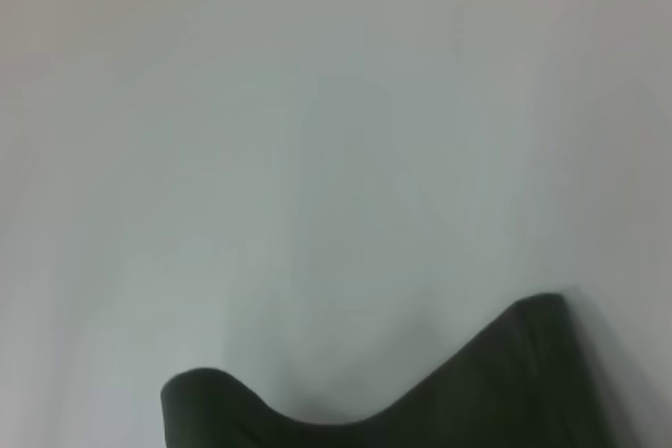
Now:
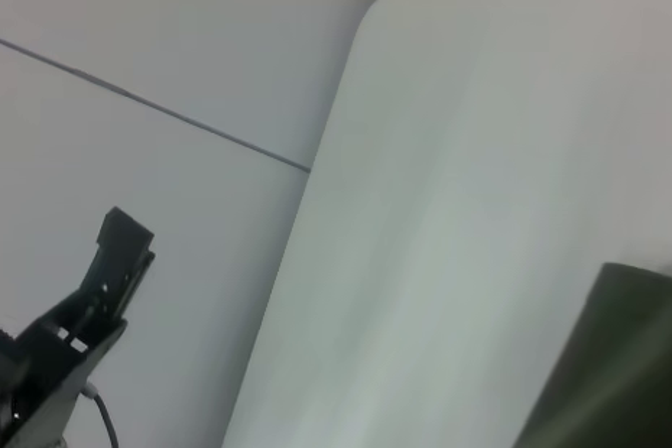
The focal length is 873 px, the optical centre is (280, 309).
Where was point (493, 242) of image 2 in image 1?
[152, 392]
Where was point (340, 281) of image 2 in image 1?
out of view
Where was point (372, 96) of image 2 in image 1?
out of view
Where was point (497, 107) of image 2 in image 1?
[130, 229]
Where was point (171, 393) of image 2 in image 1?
out of view
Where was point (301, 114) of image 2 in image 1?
out of view
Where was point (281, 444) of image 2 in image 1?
out of view
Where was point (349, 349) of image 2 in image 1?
out of view
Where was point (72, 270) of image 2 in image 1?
out of view
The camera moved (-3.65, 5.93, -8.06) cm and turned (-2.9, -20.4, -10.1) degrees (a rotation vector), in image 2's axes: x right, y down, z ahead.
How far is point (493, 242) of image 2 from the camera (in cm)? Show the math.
Match in image 1: (152, 392)
Lens distortion: small
With the camera's turn undone = (152, 392) rotated by (2.9, 20.4, 10.1) degrees = (456, 352)
Shift in y = 352 - 242 = 110 px
Pixels from centre = 352 - 309 = 43 px
Depth = (focal length * move down - pixels from centre * move ahead) / shift = (873 * 5.93 - 43 * (-8.06)) / 110 = (5176.89 - (-346.58)) / 110 = 5523.47 / 110 = 50.2 cm
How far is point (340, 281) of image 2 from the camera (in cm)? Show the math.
Match in image 1: out of view, so can't triangulate
Estimated depth ≈ 66.8 cm
